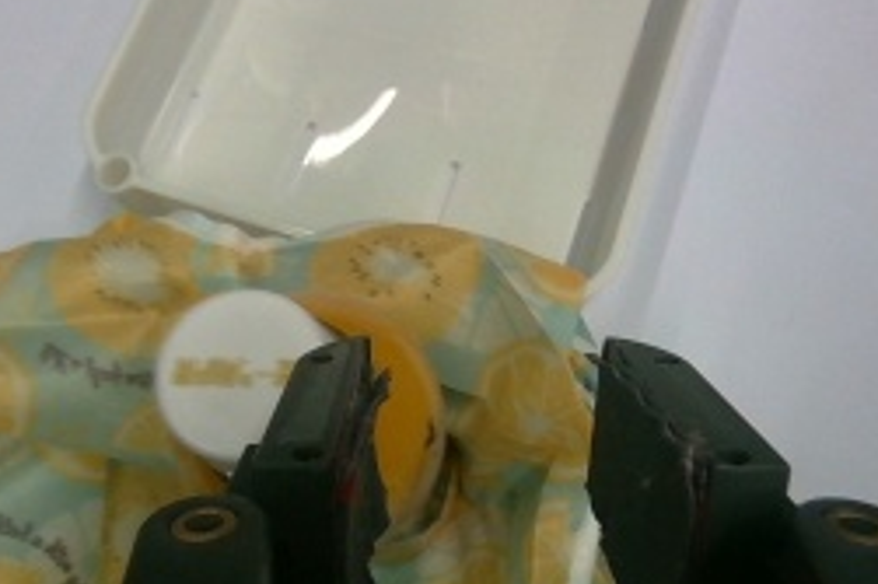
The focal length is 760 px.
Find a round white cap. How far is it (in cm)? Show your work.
Pixel: (246, 379)
Edge pixels: (175, 436), (282, 294)
Size in the image = √((282 - 175)² + (436 - 294)²) = 178 px
True size ≈ 4.1 cm
Depth = focal length · true size / size in the image = 760 · 4.1 / 178 = 17.5 cm
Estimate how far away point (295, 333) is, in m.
0.176
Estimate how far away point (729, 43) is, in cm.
31.7
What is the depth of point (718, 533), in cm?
7.6
